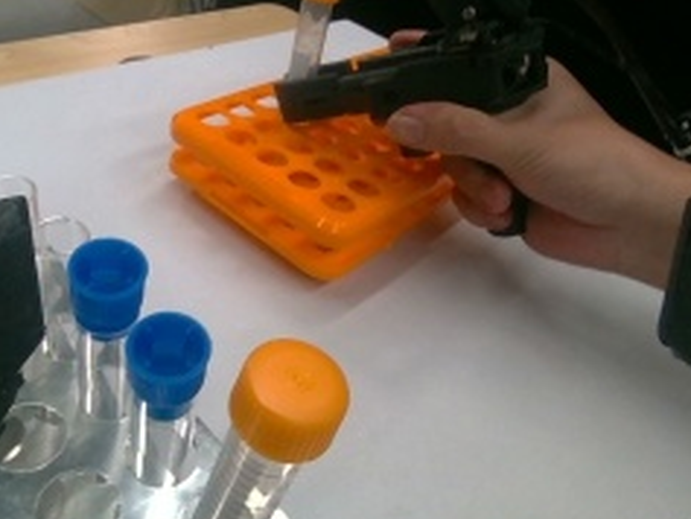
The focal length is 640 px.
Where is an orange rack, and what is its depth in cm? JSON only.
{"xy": [316, 185], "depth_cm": 32.7}
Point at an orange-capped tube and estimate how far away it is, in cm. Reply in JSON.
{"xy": [290, 403], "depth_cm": 11.2}
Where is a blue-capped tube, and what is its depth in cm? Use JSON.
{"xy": [167, 339], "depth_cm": 12.6}
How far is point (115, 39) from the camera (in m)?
0.572
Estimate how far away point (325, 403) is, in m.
0.115
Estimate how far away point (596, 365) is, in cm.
32.8
